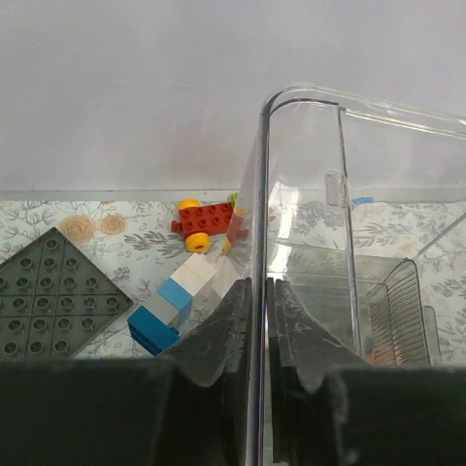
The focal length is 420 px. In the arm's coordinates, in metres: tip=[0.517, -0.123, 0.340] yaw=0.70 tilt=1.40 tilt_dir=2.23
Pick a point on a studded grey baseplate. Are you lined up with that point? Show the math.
Studded grey baseplate: at (44, 301)
Going straight down, the gripper lands at: (195, 411)
Gap right in the image ≈ -0.166 m
Gap up in the image ≈ 0.101 m
Image right, in the arm's axes = (cos(yaw), sin(yaw)) = (cos(0.70), sin(0.70)) = (0.765, 0.644)
Image up, in the arm's axes = (-sin(yaw), cos(yaw)) = (-0.644, 0.765)
Move = gap right × image right + gap up × image up = -0.166 × (0.765, 0.644) + 0.101 × (-0.644, 0.765) = (-0.192, -0.030) m
Goal = tip + move = (0.517, -0.123) + (-0.192, -0.030) = (0.325, -0.153) m
Length of the move = √((-0.192)² + (-0.030)²) = 0.194 m
Lined up (within 0.02 m)? 0.194 ≥ 0.02, so no
